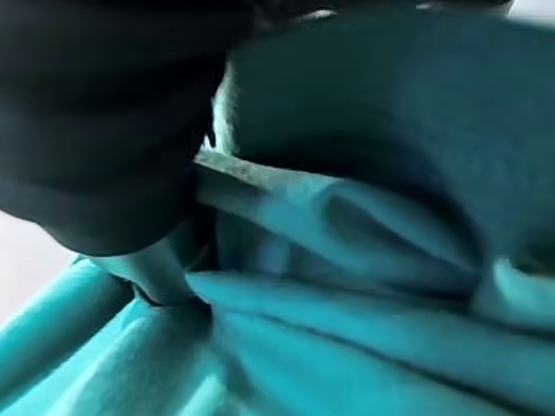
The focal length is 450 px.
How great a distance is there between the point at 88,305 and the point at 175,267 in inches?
0.90

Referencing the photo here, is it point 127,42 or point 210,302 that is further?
point 210,302

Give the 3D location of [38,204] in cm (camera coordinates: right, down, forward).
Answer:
(-4.1, 0.0, 8.5)

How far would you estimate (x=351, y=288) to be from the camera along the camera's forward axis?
0.078 meters

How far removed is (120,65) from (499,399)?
7.7 centimetres

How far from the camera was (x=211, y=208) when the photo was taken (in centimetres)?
8.8

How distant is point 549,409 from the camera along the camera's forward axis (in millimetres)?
69

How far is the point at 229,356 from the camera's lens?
0.085m

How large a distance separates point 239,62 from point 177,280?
0.143ft

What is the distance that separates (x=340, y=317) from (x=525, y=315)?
3.2 centimetres

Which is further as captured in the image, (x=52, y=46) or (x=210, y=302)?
(x=210, y=302)

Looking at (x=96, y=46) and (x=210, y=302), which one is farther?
(x=210, y=302)

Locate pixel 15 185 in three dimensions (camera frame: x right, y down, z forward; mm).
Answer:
(-43, -3, 82)

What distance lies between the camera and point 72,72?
0.067 metres

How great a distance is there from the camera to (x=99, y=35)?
0.065 metres

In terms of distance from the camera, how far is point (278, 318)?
83mm

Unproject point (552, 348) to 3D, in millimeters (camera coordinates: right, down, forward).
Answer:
(46, 23, 71)

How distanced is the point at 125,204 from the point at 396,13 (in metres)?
0.053

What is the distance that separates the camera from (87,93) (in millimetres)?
69

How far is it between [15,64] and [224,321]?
0.171 feet

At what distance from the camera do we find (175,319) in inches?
3.75
